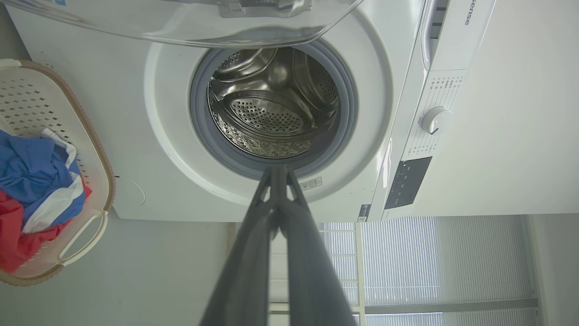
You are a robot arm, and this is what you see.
Of pixel x=426, y=31 and pixel x=531, y=201, nearest the camera position is pixel x=426, y=31.
Of pixel x=168, y=314 and pixel x=240, y=16, nearest the camera position is pixel x=240, y=16.
Of pixel x=406, y=161 and pixel x=415, y=58, nearest the camera position is pixel x=415, y=58.
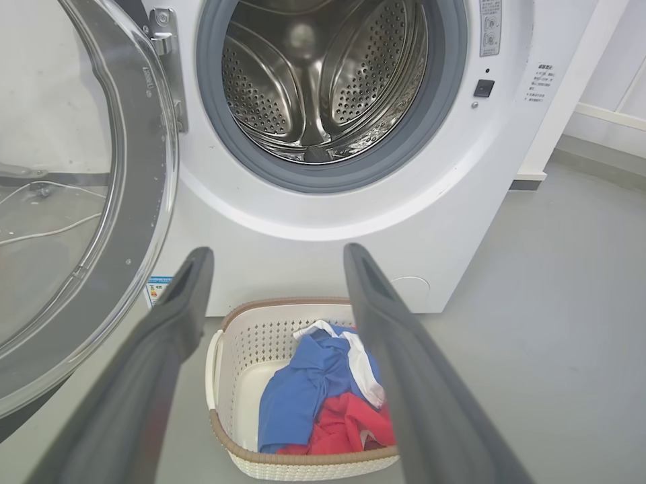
Of pixel x=622, y=358 and pixel x=637, y=450, nearest the camera position is pixel x=637, y=450.
Of pixel x=238, y=67 and pixel x=269, y=361, nearest the camera position is pixel x=269, y=361.
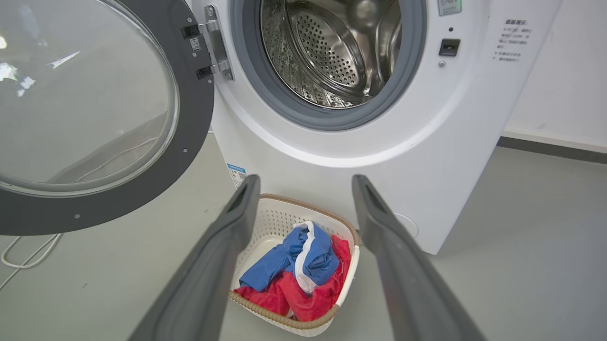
Of pixel x=424, y=223 and pixel x=458, y=222, nearest the camera position is pixel x=424, y=223.
Of pixel x=489, y=100 and pixel x=363, y=150, nearest the camera position is pixel x=489, y=100.
